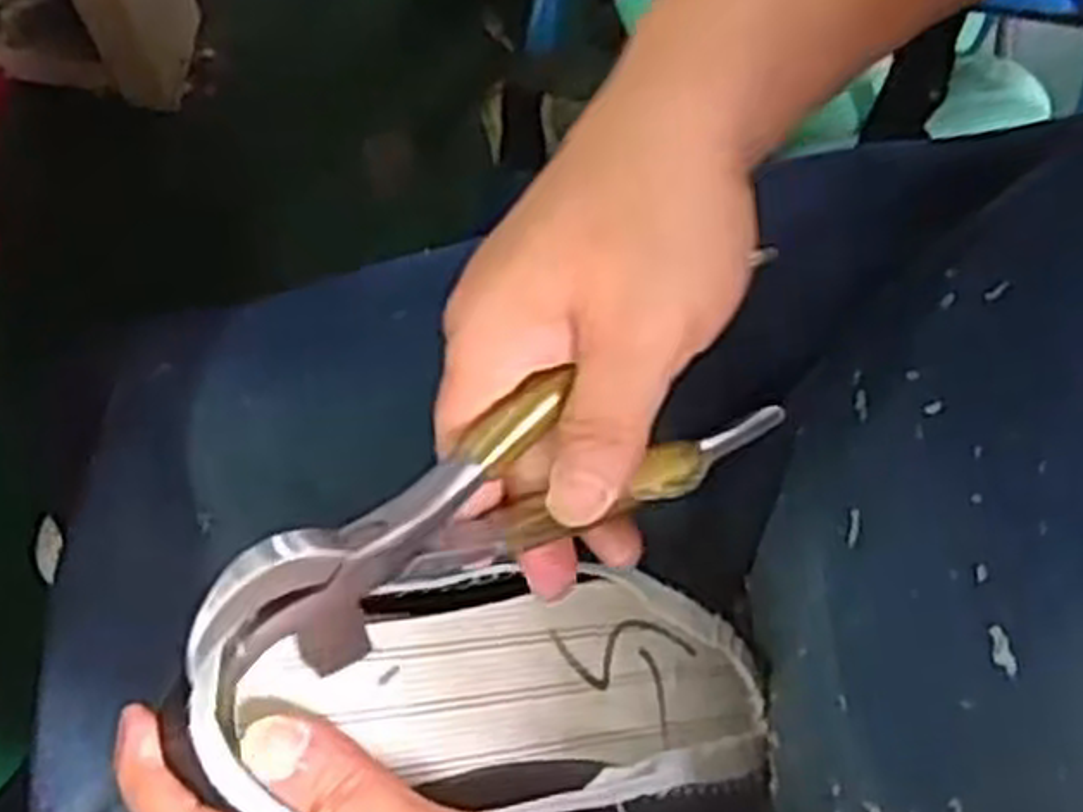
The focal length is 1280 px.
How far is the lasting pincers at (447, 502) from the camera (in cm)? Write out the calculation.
Endpoints: (300, 656), (783, 407)
Physical span ≈ 15.4 cm
Span in the image = √((783 - 300)² + (656 - 407)²) = 543 px
Depth = focal length · physical span / span in the image = 1280 · 15.4 / 543 = 36.3 cm
